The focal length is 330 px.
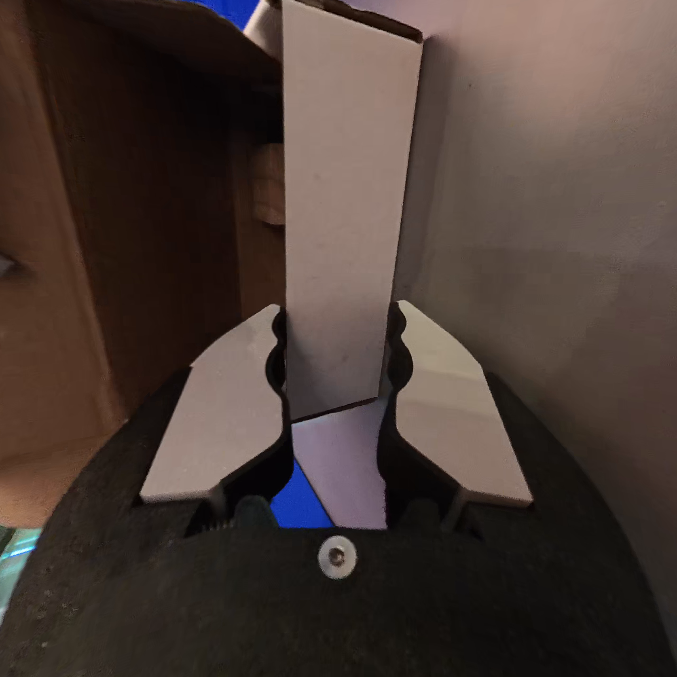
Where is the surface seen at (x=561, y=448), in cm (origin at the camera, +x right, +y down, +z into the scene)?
(4.8, 2.4, 7.1)

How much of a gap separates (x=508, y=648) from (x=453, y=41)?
0.146m

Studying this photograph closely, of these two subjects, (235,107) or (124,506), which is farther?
(235,107)

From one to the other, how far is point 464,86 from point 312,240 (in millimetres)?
68

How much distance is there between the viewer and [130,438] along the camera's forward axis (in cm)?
7.2

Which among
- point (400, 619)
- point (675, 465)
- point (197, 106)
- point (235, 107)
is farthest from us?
point (235, 107)

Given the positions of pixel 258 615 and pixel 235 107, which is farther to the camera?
pixel 235 107

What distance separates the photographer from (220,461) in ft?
0.223

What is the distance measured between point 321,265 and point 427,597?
0.104m

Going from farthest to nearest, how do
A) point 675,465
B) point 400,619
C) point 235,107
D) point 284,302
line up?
point 284,302
point 235,107
point 675,465
point 400,619

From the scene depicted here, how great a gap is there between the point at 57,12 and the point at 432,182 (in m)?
0.120

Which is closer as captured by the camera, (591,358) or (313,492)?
(591,358)

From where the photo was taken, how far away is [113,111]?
0.108 metres

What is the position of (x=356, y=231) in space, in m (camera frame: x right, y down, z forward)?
(0.007, -0.043, 0.126)

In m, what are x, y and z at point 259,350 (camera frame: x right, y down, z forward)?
(-0.024, 0.003, 0.099)

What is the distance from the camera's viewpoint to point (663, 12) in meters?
0.058

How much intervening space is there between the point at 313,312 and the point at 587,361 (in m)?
0.090

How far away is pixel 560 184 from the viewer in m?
0.078

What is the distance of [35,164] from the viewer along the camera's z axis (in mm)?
93

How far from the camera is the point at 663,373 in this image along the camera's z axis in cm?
6.6

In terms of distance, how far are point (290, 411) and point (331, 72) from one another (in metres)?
0.129

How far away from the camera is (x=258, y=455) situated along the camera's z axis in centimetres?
6.9

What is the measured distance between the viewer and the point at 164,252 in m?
0.142
